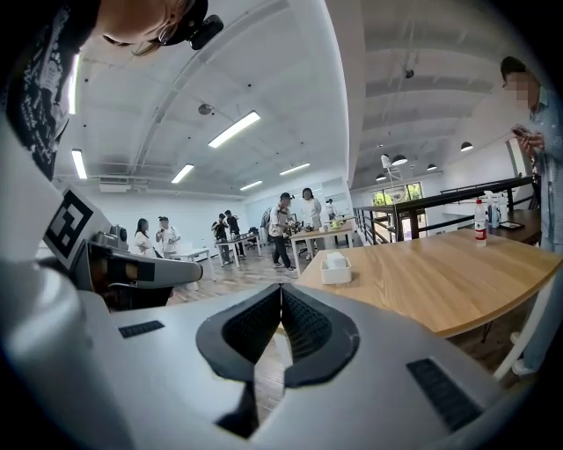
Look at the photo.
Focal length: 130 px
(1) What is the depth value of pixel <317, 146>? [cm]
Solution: Approx. 460.0 centimeters.
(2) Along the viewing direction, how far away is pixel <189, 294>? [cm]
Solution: Approx. 203.8 centimeters.
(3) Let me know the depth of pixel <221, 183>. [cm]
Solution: Approx. 559.4 centimeters.
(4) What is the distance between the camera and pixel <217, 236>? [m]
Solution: Approx. 4.000 meters.
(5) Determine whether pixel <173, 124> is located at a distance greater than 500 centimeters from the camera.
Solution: No.
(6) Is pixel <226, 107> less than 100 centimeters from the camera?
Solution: No.
